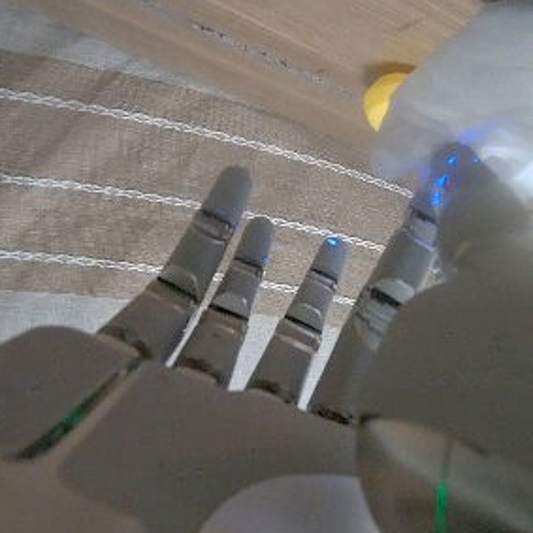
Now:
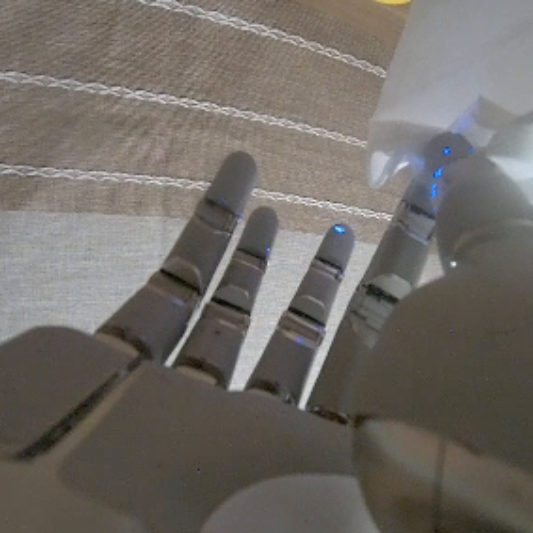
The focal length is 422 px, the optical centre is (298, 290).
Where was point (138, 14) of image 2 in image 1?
[212, 147]
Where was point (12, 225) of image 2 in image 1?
[88, 310]
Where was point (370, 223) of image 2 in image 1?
hidden
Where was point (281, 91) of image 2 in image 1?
[323, 206]
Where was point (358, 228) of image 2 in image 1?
hidden
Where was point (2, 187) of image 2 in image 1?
[86, 278]
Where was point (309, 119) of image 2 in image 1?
[346, 230]
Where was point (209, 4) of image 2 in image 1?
[268, 141]
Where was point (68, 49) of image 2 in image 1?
[155, 173]
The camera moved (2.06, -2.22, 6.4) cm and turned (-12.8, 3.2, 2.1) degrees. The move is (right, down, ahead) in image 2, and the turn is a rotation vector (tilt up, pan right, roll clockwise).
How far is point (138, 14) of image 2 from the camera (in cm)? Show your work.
In image 1: (212, 147)
Lens distortion: small, but non-square pixels can throw off triangulation
Estimated depth ≈ 53.6 cm
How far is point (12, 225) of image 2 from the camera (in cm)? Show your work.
In image 1: (88, 310)
Lens distortion: small
With the camera's turn undone = (88, 310) rotated by (12.8, -3.2, -2.1) degrees = (54, 223)
Shift in x = 54 - 12 = 42 px
Pixels from centre = 54 - 298 = -244 px
Depth = (focal length × move right - pixels from centre × move ahead) / shift = (422 × 2.06 - (-244) × 6.4) / 42 = (869.32 - (-1561.6)) / 42 = 2430.92 / 42 = 57.9 cm
